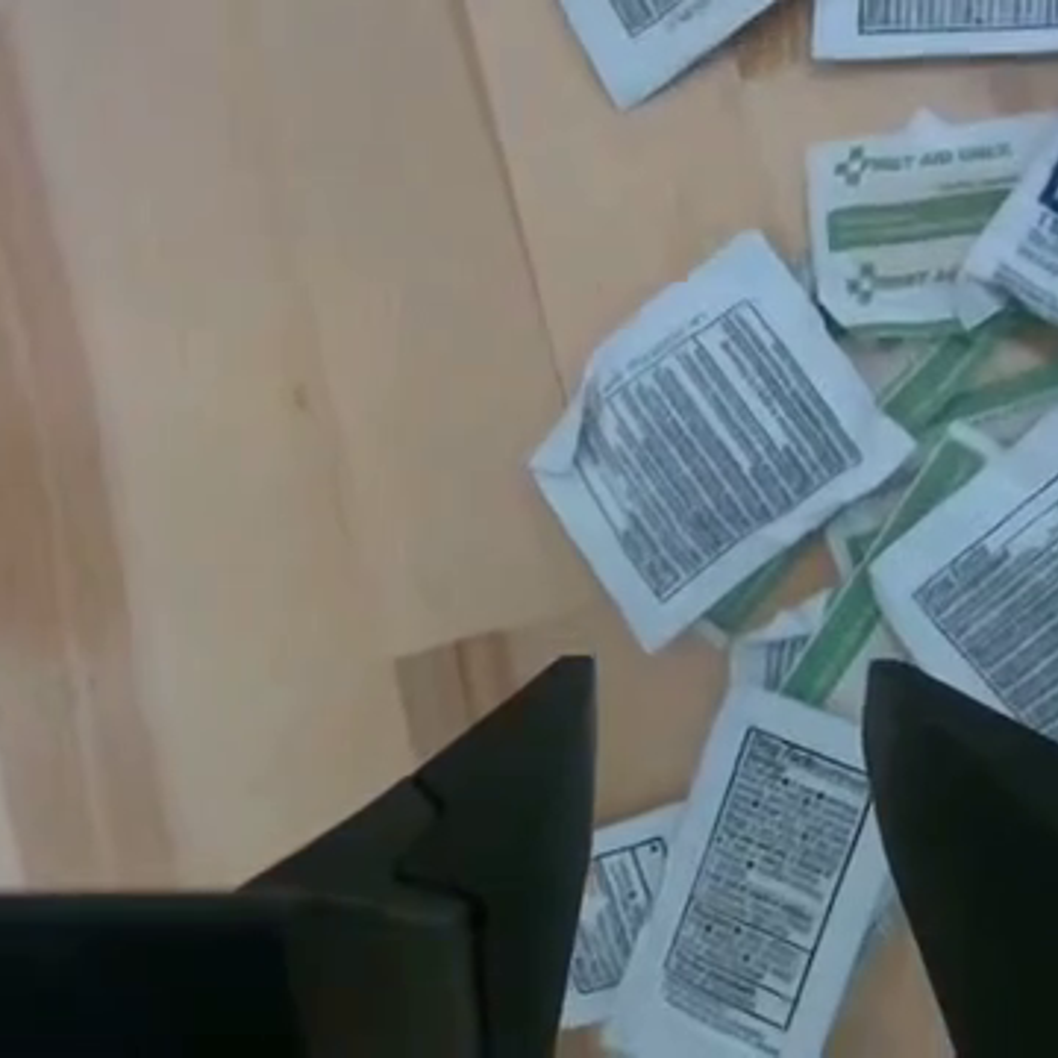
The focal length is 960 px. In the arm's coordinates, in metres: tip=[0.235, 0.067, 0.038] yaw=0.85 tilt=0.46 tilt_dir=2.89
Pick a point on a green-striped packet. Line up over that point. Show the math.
Green-striped packet: at (853, 615)
Spot straight below the gripper: (773, 657)
Offset right in the picture ≈ 0.014 m
Offset up in the picture ≈ 0.007 m
Picture right, in the arm's axes = (cos(yaw), sin(yaw)) = (cos(0.85), sin(0.85)) = (0.660, 0.751)
Picture up, in the arm's axes = (-sin(yaw), cos(yaw)) = (-0.751, 0.660)
Move = offset right · picture right + offset up · picture up = 0.014 · (0.660, 0.751) + 0.007 · (-0.751, 0.660) = (0.004, 0.015) m
Target = tip + move = (0.235, 0.067) + (0.004, 0.015) = (0.239, 0.082) m
Length of the move = √(0.004² + 0.015²) = 0.016 m
Lined up before the move (within 0.02 m)? 0.016 < 0.02, so yes
